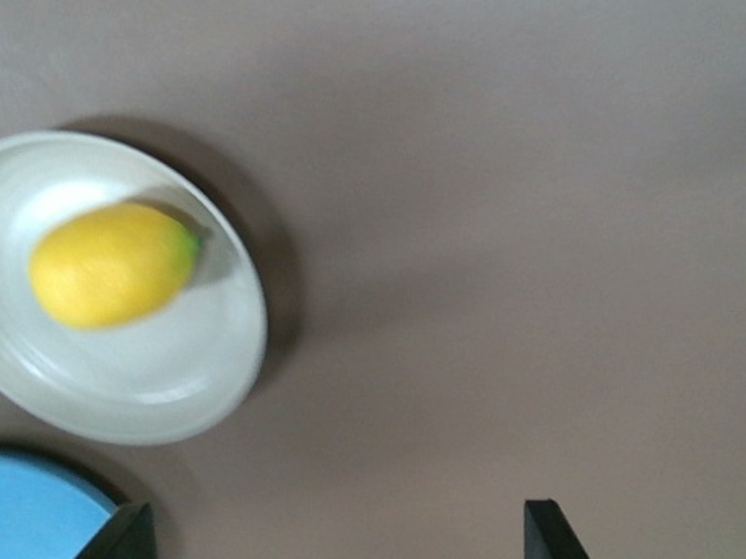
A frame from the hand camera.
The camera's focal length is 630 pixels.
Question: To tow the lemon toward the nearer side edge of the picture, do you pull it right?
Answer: No

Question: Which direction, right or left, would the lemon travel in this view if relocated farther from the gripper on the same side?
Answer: Left

